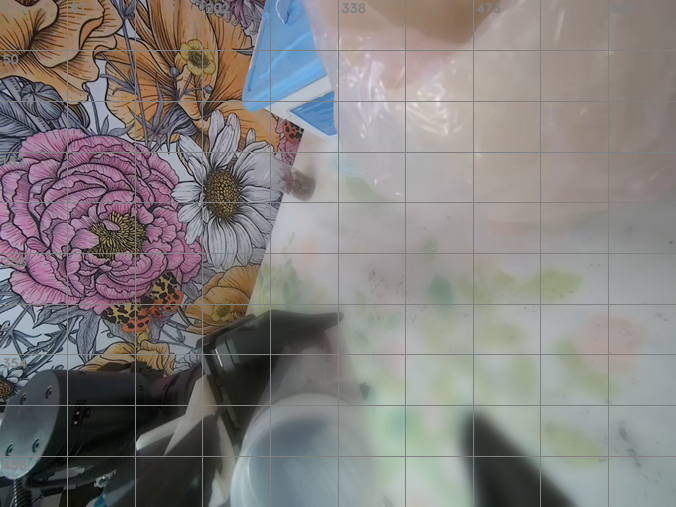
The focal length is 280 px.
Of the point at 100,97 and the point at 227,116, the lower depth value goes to the point at 100,97.
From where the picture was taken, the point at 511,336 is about 30 centimeters away.
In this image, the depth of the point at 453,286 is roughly 36 centimeters.
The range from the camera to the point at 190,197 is 63 centimeters.
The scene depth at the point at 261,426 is 10 centimeters.
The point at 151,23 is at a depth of 53 centimeters.
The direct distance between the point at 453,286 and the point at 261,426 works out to 31 centimeters.
